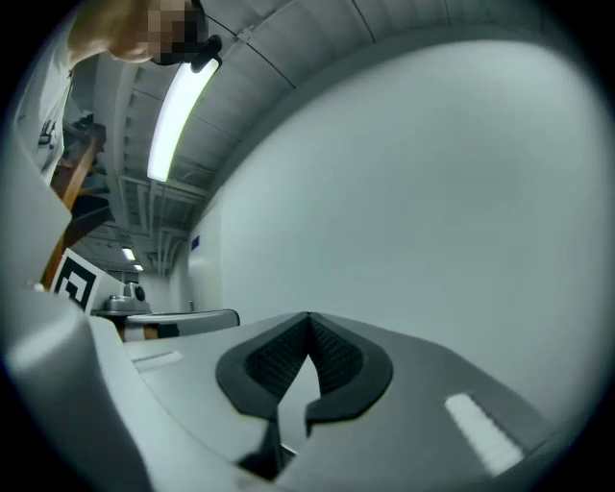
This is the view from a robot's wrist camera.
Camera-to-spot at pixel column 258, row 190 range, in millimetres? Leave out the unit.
758
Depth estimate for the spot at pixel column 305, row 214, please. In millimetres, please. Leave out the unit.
536
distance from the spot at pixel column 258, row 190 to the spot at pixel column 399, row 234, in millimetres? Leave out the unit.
720
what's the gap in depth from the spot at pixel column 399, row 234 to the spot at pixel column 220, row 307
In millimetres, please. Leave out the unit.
497
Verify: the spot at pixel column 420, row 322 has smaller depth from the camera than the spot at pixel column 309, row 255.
Yes.
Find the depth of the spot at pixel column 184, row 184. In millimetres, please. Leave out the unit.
1149
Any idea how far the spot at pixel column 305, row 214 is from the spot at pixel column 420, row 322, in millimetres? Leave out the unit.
491
